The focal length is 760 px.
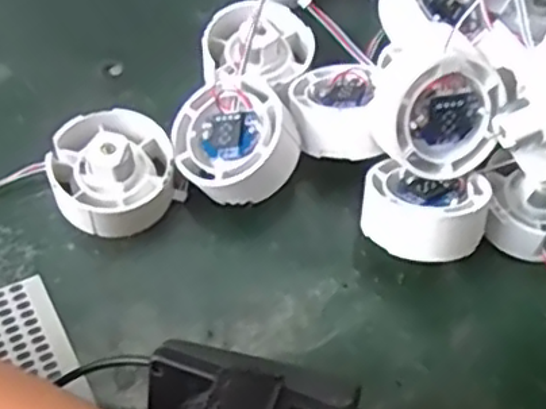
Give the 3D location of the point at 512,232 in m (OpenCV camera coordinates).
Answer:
(0.109, 0.013, 0.339)

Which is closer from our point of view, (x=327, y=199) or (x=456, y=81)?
(x=456, y=81)

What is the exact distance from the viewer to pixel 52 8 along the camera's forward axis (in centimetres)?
42.4

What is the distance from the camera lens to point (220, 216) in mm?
354

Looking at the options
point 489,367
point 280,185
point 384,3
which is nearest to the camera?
point 489,367

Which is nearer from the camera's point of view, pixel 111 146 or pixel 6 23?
pixel 111 146

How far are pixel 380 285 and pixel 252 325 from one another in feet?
0.20

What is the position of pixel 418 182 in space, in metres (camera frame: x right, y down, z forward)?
(0.065, -0.010, 0.336)

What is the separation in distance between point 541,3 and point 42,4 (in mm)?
269

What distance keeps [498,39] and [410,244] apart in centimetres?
11.3

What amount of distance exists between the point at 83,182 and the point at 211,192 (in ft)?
0.19

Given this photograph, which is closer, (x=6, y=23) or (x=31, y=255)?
(x=31, y=255)

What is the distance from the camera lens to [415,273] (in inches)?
13.66

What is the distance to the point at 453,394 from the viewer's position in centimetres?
30.6

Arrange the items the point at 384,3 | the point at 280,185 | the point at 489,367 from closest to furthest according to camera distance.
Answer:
the point at 489,367 → the point at 280,185 → the point at 384,3

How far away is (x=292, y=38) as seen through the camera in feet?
1.31

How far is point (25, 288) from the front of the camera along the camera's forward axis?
0.33 m

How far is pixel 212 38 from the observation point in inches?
15.29

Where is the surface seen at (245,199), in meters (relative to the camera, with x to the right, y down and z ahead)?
(-0.012, -0.002, 0.344)

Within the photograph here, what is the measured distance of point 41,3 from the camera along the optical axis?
1.387 ft

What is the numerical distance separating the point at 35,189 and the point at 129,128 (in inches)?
2.07

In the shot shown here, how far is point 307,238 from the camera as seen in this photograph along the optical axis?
13.93 inches

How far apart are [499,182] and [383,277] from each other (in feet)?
0.24
